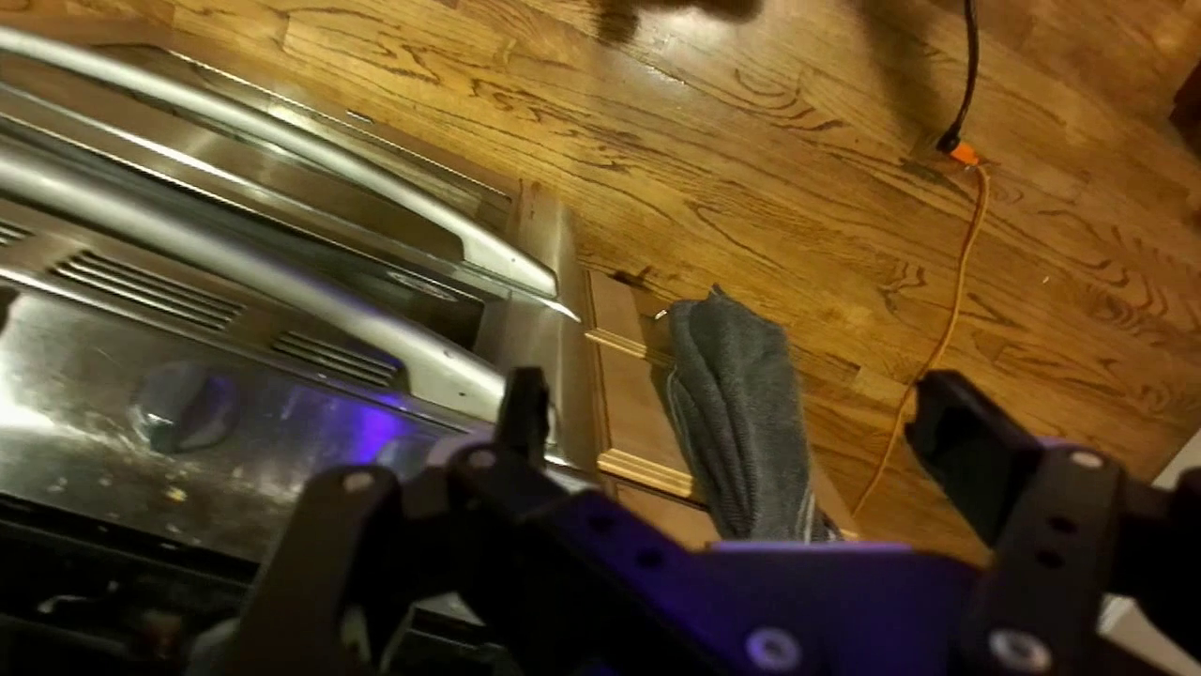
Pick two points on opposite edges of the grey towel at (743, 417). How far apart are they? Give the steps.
Actual size ≈ 13.1 cm
Opposite edges: (677, 431), (797, 406)
Size in the image = sqrt((797 - 677)^2 + (431 - 406)^2) = 123 px
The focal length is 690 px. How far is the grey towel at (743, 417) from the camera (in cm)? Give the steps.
Distance from the camera = focal length * actual size / size in the image = 690 * 13.1 / 123 = 73.5 cm
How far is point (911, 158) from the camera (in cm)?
125.7
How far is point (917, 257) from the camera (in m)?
1.332
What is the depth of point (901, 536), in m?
1.612
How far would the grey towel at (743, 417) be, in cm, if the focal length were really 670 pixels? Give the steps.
Distance from the camera = focal length * actual size / size in the image = 670 * 13.1 / 123 = 71.4 cm
